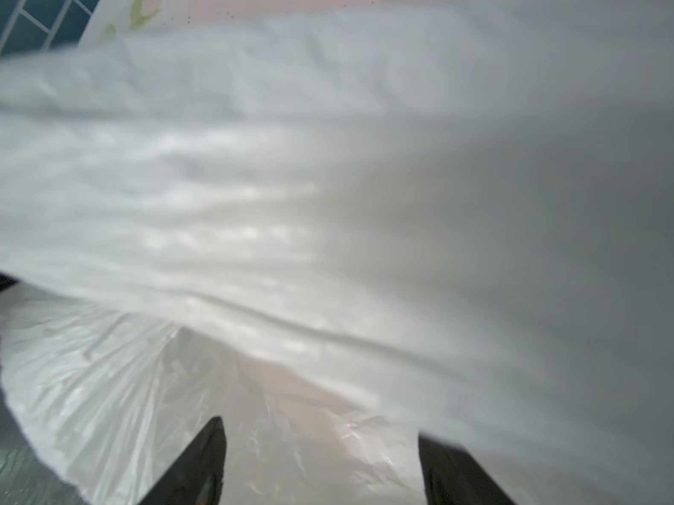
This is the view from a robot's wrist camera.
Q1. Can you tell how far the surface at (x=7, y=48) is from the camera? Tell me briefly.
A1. The depth of the surface at (x=7, y=48) is 39.0 cm.

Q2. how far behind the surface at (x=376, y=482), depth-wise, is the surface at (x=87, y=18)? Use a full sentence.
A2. The depth of the surface at (x=87, y=18) exceeds that of the surface at (x=376, y=482) by 24.1 cm.

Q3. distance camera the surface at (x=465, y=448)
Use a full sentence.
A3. The estimated depth of the surface at (x=465, y=448) from the camera is 20.9 cm.

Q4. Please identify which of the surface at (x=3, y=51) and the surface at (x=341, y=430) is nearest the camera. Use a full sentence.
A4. Out of the surface at (x=3, y=51) and the surface at (x=341, y=430), closest to the camera is the surface at (x=341, y=430).

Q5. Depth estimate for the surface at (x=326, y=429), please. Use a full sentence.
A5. The surface at (x=326, y=429) lies at roughly 22.6 cm from the camera.

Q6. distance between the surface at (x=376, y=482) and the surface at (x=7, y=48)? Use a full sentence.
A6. A string stretched from the surface at (x=376, y=482) to the surface at (x=7, y=48) would measure 68.6 cm.

